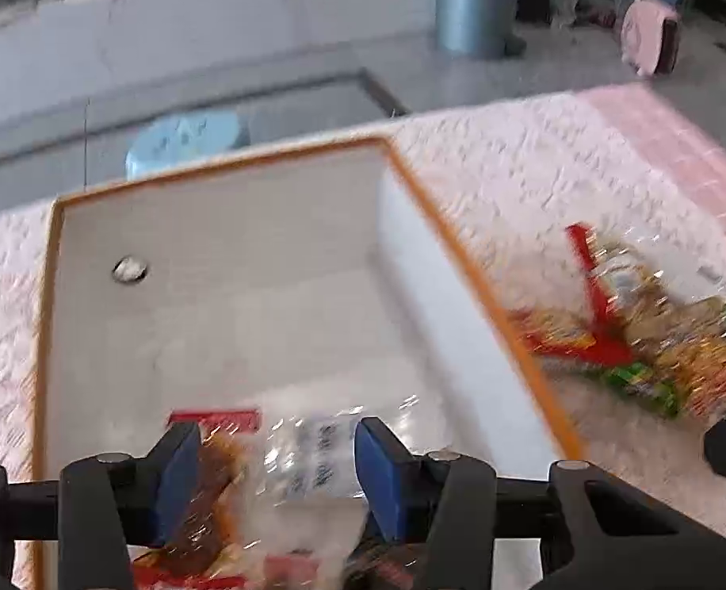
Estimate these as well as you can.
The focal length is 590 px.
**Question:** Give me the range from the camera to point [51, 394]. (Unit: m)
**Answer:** 0.24 meters.

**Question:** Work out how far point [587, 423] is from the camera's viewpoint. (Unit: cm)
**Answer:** 36 centimeters.

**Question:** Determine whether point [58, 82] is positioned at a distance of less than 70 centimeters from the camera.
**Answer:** Nope.

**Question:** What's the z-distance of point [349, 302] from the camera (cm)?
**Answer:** 42 centimeters.

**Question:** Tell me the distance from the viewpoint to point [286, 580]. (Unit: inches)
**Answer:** 10 inches.

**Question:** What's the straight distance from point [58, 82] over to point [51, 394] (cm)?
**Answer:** 153 centimeters.

